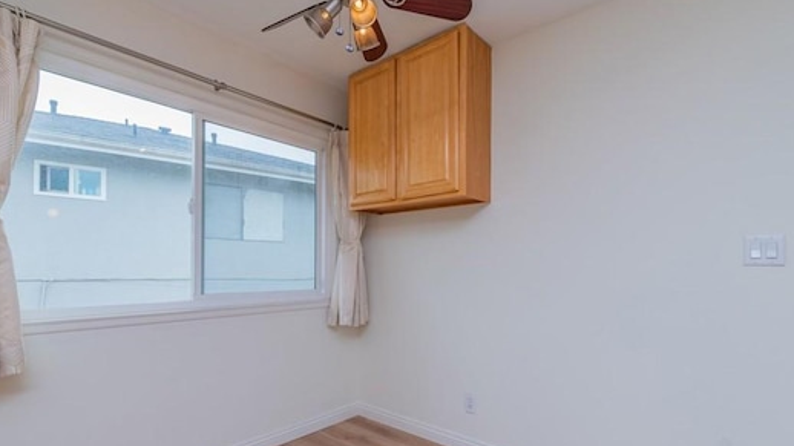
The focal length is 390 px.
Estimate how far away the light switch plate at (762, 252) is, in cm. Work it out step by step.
Edge pixels: (743, 250), (785, 250)
Physical size ≈ 16.9 cm
Size in the image = 785 − 743 = 42 px
Distance = focal length × physical size / size in the image = 390 × 16.9 / 42 = 156.9 cm
